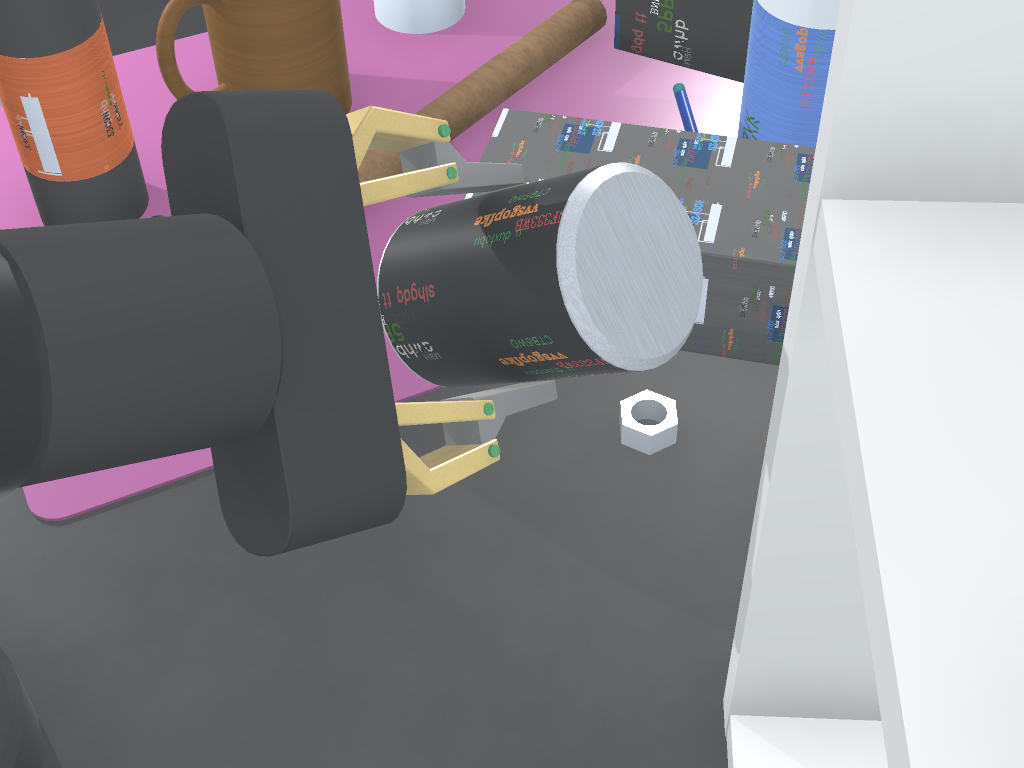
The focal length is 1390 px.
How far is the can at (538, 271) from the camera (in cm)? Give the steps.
Physical size ≈ 7.1 cm
Edge pixels: (524, 184), (556, 378)
Size in pixels = sqrt((556 - 524)^2 + (378 - 184)^2) = 197 px
Depth = focal length * physical size / size in pixels = 1390 * 7.1 / 197 = 50.1 cm
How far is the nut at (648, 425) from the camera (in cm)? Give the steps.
Physical size ≈ 3.1 cm
Edge pixels: (648, 390), (648, 454)
Size in pixels = 454 - 390 = 64 px
Depth = focal length * physical size / size in pixels = 1390 * 3.1 / 64 = 67.3 cm
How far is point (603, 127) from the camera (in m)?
0.71
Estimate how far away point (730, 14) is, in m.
0.82
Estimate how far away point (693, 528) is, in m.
0.61
